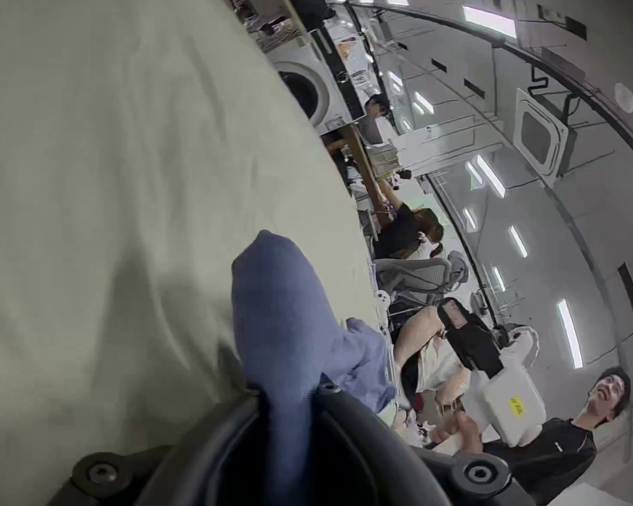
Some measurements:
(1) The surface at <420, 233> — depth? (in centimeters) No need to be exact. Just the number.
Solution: 182
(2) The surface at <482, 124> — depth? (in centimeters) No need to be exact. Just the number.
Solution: 543
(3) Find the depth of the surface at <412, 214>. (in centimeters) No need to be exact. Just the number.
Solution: 186
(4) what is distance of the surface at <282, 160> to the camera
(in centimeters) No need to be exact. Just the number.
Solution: 37
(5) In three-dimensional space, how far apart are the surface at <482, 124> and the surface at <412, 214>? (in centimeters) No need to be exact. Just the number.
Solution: 619
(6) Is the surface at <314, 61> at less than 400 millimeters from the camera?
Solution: nope
